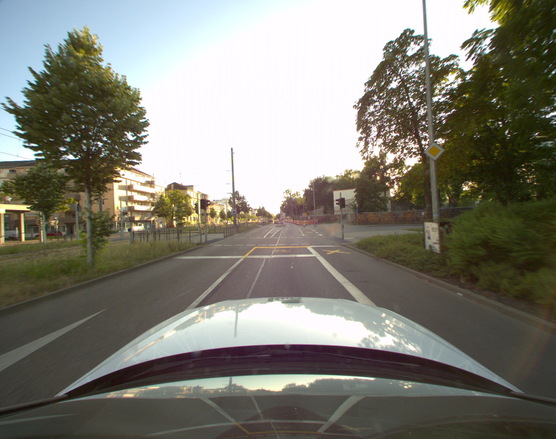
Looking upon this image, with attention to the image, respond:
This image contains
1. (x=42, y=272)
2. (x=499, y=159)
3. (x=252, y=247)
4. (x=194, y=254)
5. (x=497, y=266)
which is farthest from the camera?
(x=499, y=159)

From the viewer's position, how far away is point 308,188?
77640mm

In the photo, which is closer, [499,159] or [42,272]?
[42,272]

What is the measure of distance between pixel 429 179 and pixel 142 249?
44.5 feet

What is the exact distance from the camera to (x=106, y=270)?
6054 mm

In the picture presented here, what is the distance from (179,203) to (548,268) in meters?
80.4

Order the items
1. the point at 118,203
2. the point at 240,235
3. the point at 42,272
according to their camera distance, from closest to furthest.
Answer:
1. the point at 42,272
2. the point at 240,235
3. the point at 118,203

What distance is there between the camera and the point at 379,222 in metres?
36.1

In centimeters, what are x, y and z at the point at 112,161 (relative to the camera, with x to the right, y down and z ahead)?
(-545, -179, 668)

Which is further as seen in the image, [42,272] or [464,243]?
[42,272]

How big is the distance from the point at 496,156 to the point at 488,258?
13111 millimetres

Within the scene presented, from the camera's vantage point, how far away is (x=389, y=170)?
60142 millimetres

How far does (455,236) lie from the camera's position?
4.69 meters

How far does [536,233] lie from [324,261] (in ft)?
16.1

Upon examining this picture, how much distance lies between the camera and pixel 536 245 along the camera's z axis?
139 inches

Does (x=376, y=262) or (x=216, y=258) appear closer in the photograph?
(x=376, y=262)

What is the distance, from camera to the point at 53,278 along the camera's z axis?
15.1ft

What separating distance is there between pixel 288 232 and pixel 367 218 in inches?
769

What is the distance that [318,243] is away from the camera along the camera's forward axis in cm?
1314

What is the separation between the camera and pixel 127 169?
301 inches

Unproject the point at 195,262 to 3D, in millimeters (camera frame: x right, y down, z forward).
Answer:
(-3167, 1609, 7633)

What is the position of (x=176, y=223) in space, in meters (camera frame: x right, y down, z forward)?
(-40.44, 1.80, 79.90)

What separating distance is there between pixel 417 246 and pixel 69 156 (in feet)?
36.8
